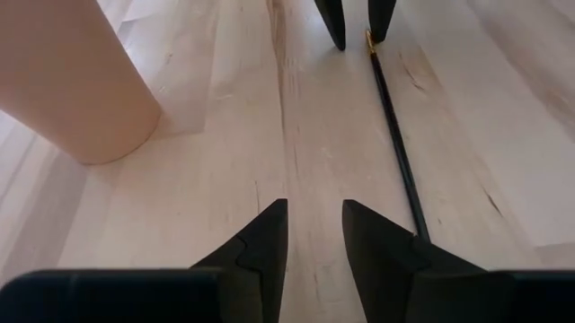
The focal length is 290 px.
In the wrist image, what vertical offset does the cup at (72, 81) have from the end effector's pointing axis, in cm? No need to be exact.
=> Up: 5 cm.
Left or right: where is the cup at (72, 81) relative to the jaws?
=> Left.
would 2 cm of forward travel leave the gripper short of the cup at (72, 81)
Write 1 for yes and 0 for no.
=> 1
